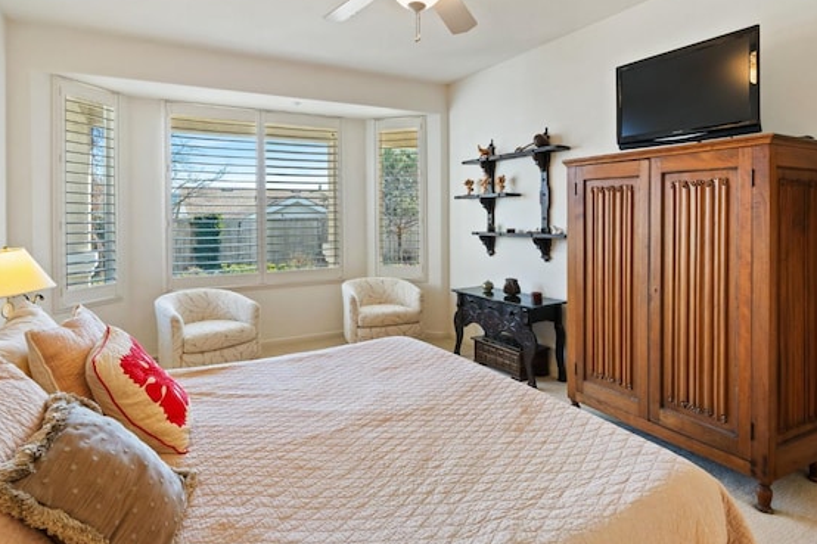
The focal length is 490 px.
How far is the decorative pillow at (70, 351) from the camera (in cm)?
156.5
